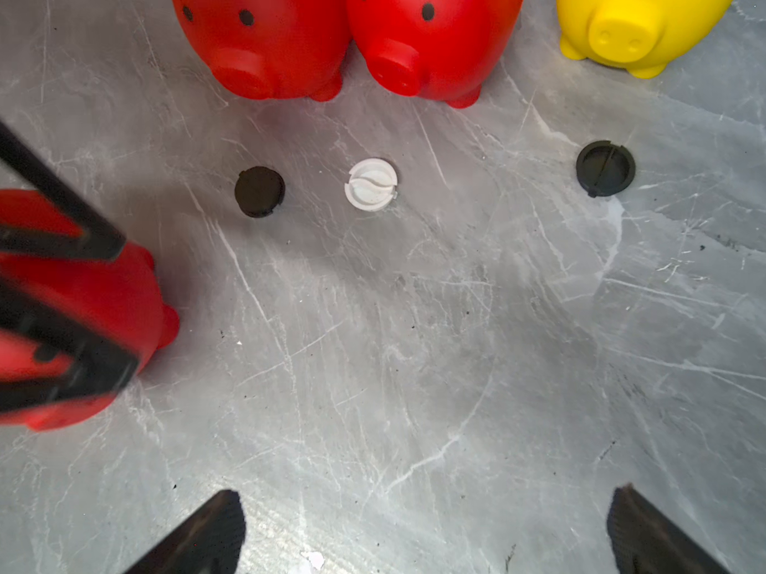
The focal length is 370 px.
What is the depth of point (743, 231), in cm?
22.5
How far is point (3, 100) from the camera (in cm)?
31.8
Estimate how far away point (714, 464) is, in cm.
19.8
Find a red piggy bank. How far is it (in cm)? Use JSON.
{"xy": [432, 24], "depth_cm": 19.2}
